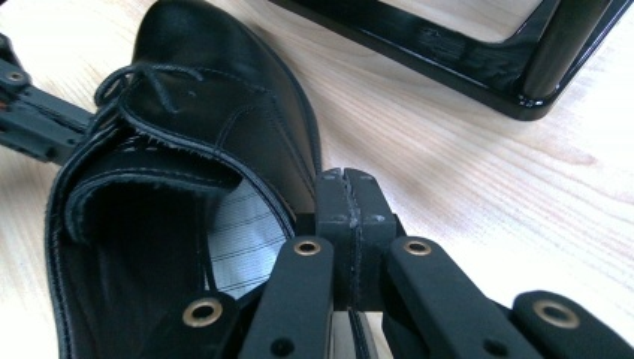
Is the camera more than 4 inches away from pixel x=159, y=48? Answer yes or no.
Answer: Yes.
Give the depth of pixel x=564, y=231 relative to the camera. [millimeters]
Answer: 148 millimeters.
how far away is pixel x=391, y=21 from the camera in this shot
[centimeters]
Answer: 21 centimeters.
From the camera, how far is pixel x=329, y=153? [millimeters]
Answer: 194 millimeters.
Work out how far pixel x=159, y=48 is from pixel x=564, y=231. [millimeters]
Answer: 224 millimeters.
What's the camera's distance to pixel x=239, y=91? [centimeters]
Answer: 15 centimeters.
